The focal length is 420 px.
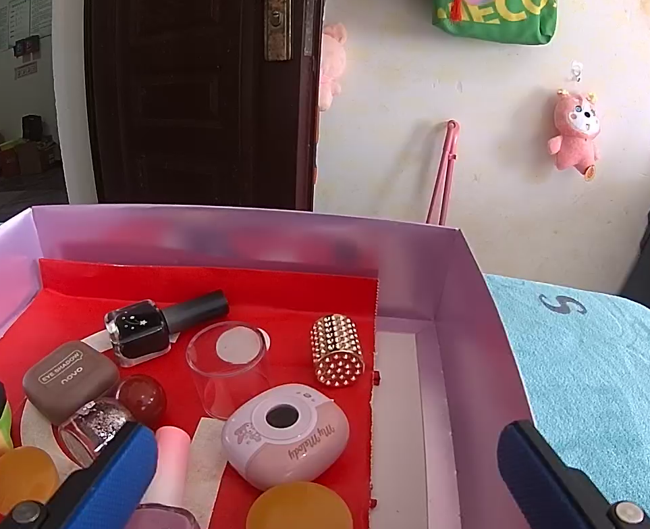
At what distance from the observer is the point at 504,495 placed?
0.113 m

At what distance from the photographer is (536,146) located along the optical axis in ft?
3.474

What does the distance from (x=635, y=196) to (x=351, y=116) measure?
37.18 inches

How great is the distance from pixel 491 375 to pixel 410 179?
42.61 inches

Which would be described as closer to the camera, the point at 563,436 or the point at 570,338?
the point at 563,436

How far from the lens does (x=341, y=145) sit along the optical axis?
1164mm

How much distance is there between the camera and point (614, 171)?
40.84 inches

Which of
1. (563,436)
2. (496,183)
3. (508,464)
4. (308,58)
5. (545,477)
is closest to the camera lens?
(545,477)

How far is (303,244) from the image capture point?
0.250m

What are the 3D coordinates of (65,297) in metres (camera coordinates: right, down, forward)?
(-0.195, 0.020, 0.266)

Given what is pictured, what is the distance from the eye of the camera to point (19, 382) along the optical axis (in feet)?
0.627

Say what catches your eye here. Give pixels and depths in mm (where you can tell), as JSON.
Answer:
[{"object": "gold studded cylinder", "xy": [339, 351], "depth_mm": 198}, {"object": "pink round case", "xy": [285, 442], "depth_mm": 147}, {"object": "box", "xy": [480, 378], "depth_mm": 163}, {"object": "clear cup", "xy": [231, 368]}]

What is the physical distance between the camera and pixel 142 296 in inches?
10.38

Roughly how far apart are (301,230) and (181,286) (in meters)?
0.088

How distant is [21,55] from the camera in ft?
9.948

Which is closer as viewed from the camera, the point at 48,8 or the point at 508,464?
the point at 508,464

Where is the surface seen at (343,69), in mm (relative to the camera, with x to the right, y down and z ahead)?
(51, -541, 1054)

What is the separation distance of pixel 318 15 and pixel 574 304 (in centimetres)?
75.8
